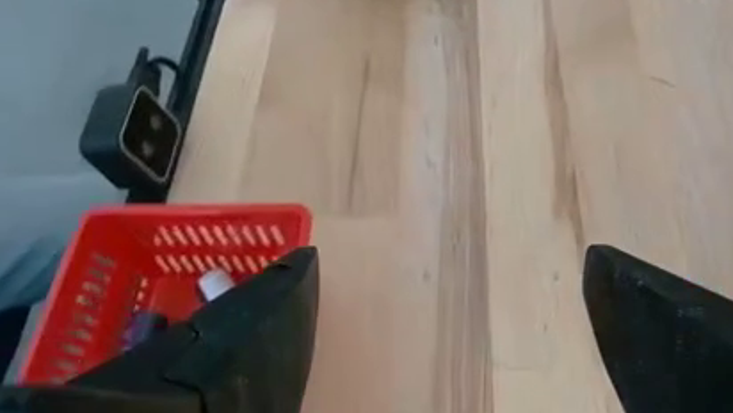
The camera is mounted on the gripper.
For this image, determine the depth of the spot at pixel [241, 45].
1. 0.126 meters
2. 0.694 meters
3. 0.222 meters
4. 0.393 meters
4

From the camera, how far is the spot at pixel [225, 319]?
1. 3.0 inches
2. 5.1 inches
1

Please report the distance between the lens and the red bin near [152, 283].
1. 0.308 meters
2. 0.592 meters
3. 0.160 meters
1

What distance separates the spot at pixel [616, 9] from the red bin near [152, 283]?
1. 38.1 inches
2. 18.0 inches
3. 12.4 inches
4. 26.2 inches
3

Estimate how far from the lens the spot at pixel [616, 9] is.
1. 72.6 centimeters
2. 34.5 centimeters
2

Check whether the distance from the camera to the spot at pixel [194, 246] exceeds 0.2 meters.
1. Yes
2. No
1

